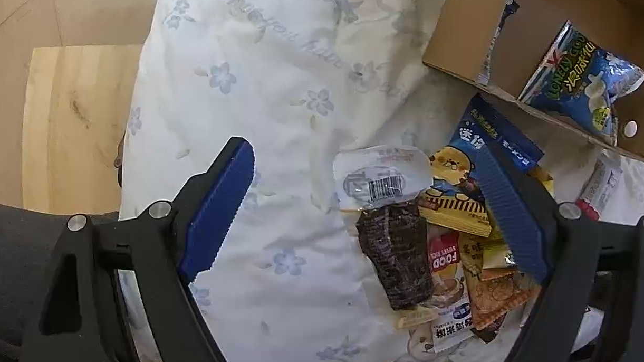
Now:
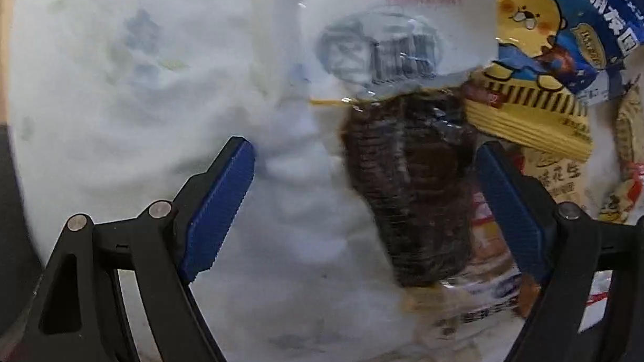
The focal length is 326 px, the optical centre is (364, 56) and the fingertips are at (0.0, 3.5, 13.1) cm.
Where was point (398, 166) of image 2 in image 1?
[386, 239]
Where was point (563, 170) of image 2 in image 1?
[469, 247]
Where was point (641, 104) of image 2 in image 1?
[550, 195]
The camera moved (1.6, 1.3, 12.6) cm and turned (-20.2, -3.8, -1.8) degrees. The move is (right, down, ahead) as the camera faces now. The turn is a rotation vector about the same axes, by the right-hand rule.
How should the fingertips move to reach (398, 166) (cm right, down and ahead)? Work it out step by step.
In image 1: (386, 239)
Lens distortion: too large to triangulate
Estimated depth ≈ 11.1 cm
Right of the camera ≈ 1.2 cm
Down from the camera ≈ 3.9 cm
Offset = (right, down, depth) − fingertips = (1.2, 3.9, 11.1) − (0.0, 3.5, 13.1) = (1.2, 0.4, -2.0) cm
If I closed now, would that point be between the fingertips? yes
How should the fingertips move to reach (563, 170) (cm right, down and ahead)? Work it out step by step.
In image 1: (469, 247)
Lens distortion: too large to triangulate
Estimated depth ≈ 14.3 cm
Right of the camera ≈ 10.7 cm
Down from the camera ≈ 6.1 cm
Offset = (right, down, depth) − fingertips = (10.7, 6.1, 14.3) − (0.0, 3.5, 13.1) = (10.7, 2.6, 1.2) cm
If I closed now, would that point be between the fingertips? no
